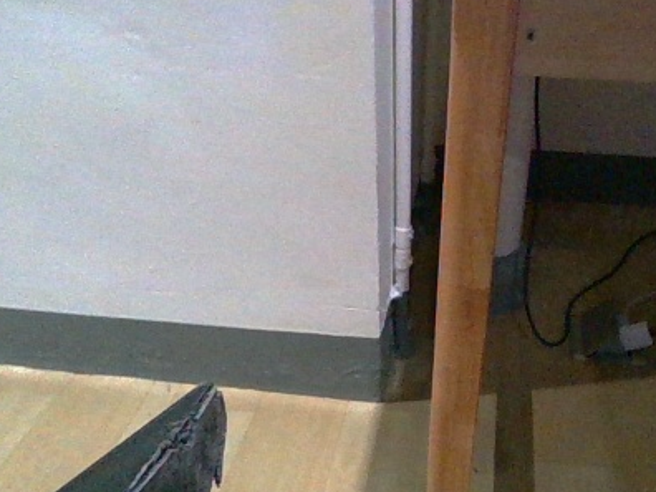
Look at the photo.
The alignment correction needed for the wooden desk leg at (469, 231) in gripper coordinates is 2.2 centimetres to the right and 13.4 centimetres down.
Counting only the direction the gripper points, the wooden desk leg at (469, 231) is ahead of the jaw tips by 33.5 centimetres.
